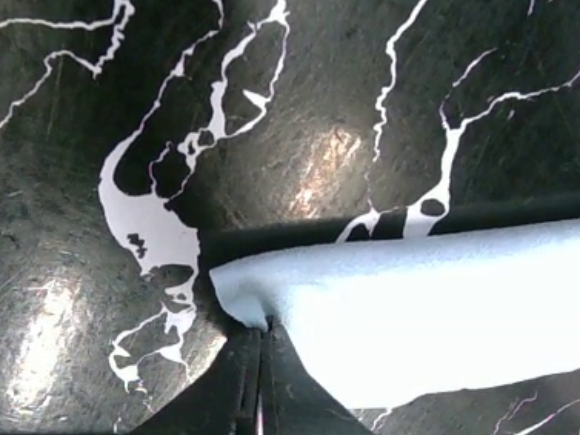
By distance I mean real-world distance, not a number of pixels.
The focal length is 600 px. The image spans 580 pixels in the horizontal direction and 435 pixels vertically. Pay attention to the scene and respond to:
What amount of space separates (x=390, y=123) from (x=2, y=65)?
0.235 ft

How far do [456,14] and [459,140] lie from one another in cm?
2.8

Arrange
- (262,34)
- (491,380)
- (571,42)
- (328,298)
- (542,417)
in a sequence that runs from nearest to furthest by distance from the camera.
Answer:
(262,34)
(571,42)
(328,298)
(491,380)
(542,417)

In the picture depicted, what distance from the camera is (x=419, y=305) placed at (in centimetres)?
15.7

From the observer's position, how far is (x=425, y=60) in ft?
0.384

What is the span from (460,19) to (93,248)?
83mm

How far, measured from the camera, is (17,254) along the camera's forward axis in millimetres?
115

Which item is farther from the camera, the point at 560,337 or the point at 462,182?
the point at 560,337

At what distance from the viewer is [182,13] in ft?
0.322

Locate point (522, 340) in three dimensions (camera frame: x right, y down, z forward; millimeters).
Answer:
(70, 37, 180)

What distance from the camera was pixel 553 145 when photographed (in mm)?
140

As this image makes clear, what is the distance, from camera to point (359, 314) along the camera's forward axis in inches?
5.99

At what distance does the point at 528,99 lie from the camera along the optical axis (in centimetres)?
13.0

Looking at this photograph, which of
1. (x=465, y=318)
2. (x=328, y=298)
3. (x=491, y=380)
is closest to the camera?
(x=328, y=298)

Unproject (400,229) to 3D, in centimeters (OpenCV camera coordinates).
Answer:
(2.6, 0.3, 14.2)

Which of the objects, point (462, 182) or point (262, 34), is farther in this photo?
point (462, 182)

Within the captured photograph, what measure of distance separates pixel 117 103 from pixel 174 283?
4.4cm

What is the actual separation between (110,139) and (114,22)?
0.021 metres

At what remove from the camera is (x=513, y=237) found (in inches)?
6.01

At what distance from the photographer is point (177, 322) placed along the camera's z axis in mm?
139

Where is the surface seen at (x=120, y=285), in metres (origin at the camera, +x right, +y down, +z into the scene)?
(-0.037, 0.015, 0.128)

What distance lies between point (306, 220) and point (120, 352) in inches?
2.15
